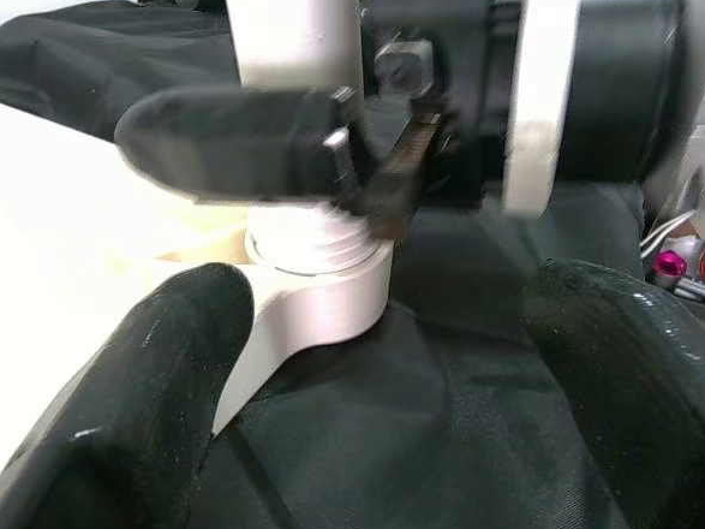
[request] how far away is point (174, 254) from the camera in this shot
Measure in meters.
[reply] approximately 0.186 m
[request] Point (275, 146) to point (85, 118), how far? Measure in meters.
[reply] approximately 0.274 m
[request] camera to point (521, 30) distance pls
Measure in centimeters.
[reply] approximately 9.8 cm
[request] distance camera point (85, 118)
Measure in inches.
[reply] approximately 12.6 in
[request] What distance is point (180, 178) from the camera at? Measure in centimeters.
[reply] approximately 12.3 cm
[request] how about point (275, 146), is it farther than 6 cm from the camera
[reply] yes
